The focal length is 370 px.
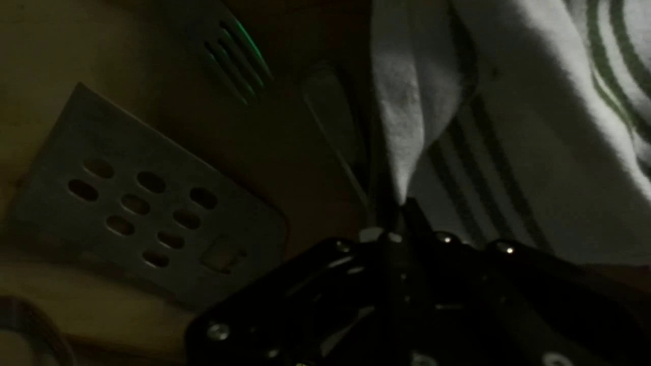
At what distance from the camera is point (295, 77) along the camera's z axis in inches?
7.15

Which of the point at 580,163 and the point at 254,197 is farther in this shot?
the point at 254,197

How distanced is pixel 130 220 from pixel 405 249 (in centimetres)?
15.9

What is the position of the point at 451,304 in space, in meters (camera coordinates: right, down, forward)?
(0.034, 0.033, 0.102)

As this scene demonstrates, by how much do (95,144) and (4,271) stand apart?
13.3 cm

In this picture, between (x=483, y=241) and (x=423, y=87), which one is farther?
(x=483, y=241)

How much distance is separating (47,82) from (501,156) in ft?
0.739

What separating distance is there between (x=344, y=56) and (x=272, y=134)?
53 mm

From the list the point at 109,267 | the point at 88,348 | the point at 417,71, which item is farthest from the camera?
the point at 88,348

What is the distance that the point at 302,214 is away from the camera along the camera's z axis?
0.685 feet

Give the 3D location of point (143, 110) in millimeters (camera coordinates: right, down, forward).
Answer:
(-96, -39, 194)

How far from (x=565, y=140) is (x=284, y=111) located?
123 mm

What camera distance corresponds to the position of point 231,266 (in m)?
0.224

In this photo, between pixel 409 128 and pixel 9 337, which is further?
pixel 9 337

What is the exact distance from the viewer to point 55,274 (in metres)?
0.238

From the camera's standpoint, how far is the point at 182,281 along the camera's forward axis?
8.97 inches

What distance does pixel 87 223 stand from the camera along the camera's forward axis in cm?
20.6

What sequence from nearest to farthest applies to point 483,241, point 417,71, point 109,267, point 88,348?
point 417,71
point 483,241
point 109,267
point 88,348

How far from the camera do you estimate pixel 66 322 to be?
25.1cm

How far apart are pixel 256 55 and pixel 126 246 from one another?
13.3cm

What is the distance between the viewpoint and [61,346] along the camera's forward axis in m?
0.249

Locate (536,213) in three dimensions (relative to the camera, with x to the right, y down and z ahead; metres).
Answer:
(0.091, 0.013, 0.164)

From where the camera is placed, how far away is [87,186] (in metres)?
0.195
